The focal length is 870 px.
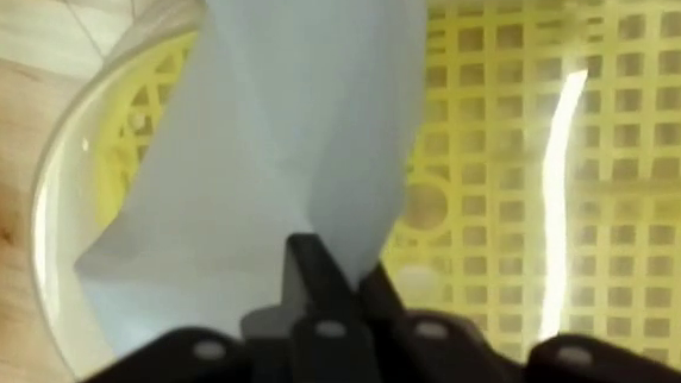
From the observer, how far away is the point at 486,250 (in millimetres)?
306

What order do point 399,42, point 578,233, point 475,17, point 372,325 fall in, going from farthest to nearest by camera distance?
1. point 578,233
2. point 475,17
3. point 399,42
4. point 372,325

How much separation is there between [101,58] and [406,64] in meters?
0.17

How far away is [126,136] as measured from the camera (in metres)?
0.30

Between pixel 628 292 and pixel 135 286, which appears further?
pixel 628 292

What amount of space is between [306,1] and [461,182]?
0.14 m

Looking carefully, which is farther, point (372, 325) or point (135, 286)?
point (135, 286)

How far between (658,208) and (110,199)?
18.1cm

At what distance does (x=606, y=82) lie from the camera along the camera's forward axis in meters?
0.28

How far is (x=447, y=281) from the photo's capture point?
311mm

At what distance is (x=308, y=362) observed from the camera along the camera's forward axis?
0.12 m

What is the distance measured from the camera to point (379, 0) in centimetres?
16.9

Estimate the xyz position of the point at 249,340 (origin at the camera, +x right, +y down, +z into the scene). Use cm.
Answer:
(-1.3, 2.2, 12.7)

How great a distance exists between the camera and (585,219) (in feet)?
0.98

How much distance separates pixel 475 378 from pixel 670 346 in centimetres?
22.0

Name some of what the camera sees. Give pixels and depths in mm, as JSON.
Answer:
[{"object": "white napkin", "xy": [298, 14], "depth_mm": 169}, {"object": "yellow container", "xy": [656, 253], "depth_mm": 302}]

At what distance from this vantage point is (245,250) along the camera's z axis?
17.4cm

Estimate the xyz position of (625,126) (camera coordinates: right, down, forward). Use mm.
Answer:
(85, -20, 286)
